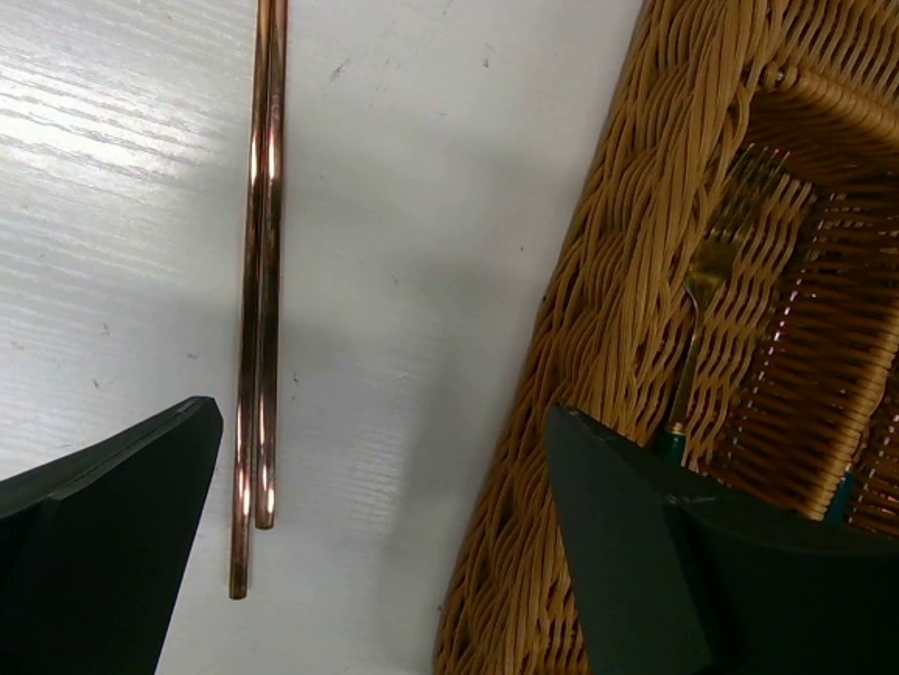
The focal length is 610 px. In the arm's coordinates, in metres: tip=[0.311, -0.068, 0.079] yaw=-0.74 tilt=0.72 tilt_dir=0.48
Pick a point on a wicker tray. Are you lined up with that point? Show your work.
Wicker tray: pixel (772, 56)
Where the gripper would land, going straight down: (329, 353)
Error right in the image ≈ 0.115 m
Error up in the image ≈ 0.091 m
Image right, in the arm's axes = (cos(yaw), sin(yaw)) = (cos(-0.74), sin(-0.74)) = (0.738, -0.674)
Image up, in the arm's axes = (-sin(yaw), cos(yaw)) = (0.674, 0.738)
Move = error right × image right + error up × image up = 0.115 × (0.738, -0.674) + 0.091 × (0.674, 0.738) = (0.146, -0.010) m
Goal = tip + move = (0.311, -0.068) + (0.146, -0.010) = (0.457, -0.078) m
Distance to move = √(0.146² + (-0.010)²) = 0.146 m
Lined up (within 0.02 m)? 0.146 ≥ 0.02, so no
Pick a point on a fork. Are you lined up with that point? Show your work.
Fork: pixel (755, 173)
Where the gripper would land, going straight down: (329, 353)
Error right in the image ≈ 0.161 m
Error up in the image ≈ 0.064 m
Image right, in the arm's axes = (cos(yaw), sin(yaw)) = (cos(-0.74), sin(-0.74)) = (0.738, -0.674)
Image up, in the arm's axes = (-sin(yaw), cos(yaw)) = (0.674, 0.738)
Move = error right × image right + error up × image up = 0.161 × (0.738, -0.674) + 0.064 × (0.674, 0.738) = (0.162, -0.061) m
Goal = tip + move = (0.311, -0.068) + (0.162, -0.061) = (0.473, -0.129) m
Distance to move = √(0.162² + (-0.061)²) = 0.173 m
Lined up (within 0.02 m)? 0.173 ≥ 0.02, so no
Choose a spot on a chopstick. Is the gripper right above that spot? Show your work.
Chopstick: pixel (265, 188)
Where the gripper would land, going straight down: (329, 353)
Error right in the image ≈ -0.020 m
Error up in the image ≈ 0.056 m
Image right, in the arm's axes = (cos(yaw), sin(yaw)) = (cos(-0.74), sin(-0.74)) = (0.738, -0.674)
Image up, in the arm's axes = (-sin(yaw), cos(yaw)) = (0.674, 0.738)
Move = error right × image right + error up × image up = -0.020 × (0.738, -0.674) + 0.056 × (0.674, 0.738) = (0.023, 0.055) m
Goal = tip + move = (0.311, -0.068) + (0.023, 0.055) = (0.334, -0.013) m
Distance to move = √(0.023² + 0.055²) = 0.060 m
Lined up (within 0.02 m)? 0.060 ≥ 0.02, so no
